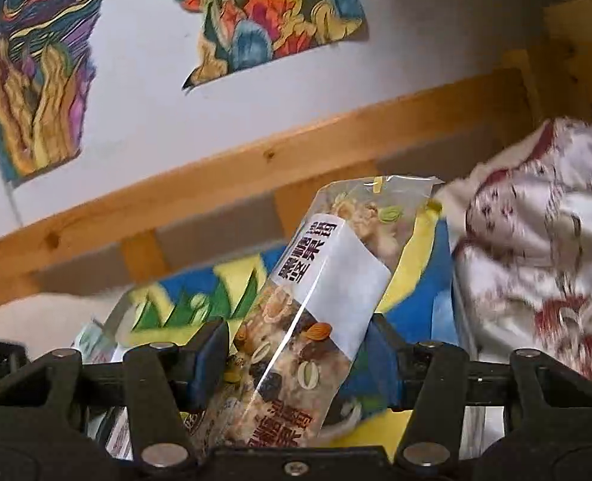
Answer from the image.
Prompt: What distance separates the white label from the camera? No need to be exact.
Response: 0.14 m.

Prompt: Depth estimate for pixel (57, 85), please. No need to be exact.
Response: 0.50 m.

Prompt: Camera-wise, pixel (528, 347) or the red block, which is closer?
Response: No red block in this image.

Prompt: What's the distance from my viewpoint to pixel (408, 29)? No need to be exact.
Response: 0.50 m.

